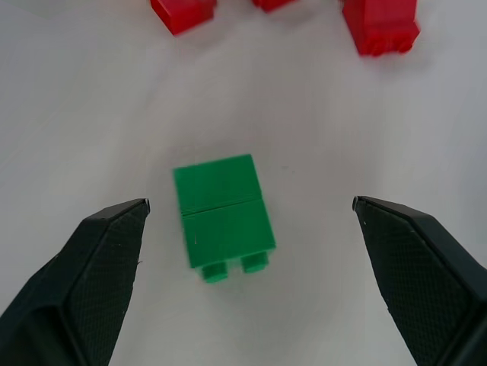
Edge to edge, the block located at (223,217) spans 31 millimeters.
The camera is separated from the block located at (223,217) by 110 millimeters.
